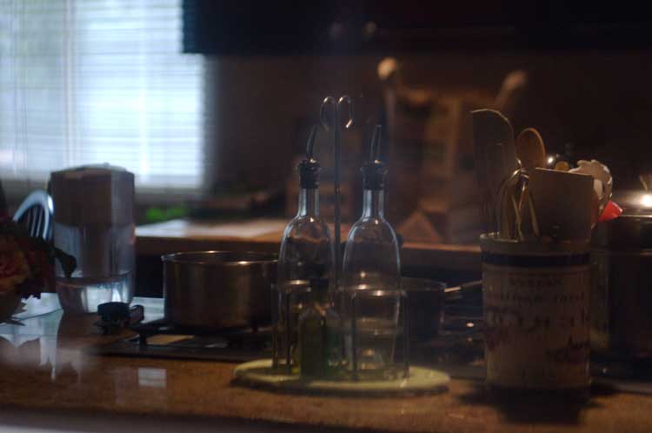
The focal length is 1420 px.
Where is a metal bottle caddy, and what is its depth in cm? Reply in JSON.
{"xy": [353, 298], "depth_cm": 164.8}
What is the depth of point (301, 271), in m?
1.739
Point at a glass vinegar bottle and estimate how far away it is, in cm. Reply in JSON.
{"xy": [372, 275], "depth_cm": 174.6}
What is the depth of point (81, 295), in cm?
212.6
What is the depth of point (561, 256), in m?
1.589
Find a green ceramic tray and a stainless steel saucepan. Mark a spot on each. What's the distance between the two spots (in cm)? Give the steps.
Green ceramic tray: at (341, 387), depth ≈ 163.2 cm
Stainless steel saucepan: at (218, 289), depth ≈ 183.2 cm
Difference across the image ≈ 18.7 cm
Depth difference = 183.2 - 163.2 = 20.0 cm
Straight-line distance = sqrt(difference across the image^2 + depth difference^2) = sqrt(18.7^2 + 20.0^2) = 27.4 cm
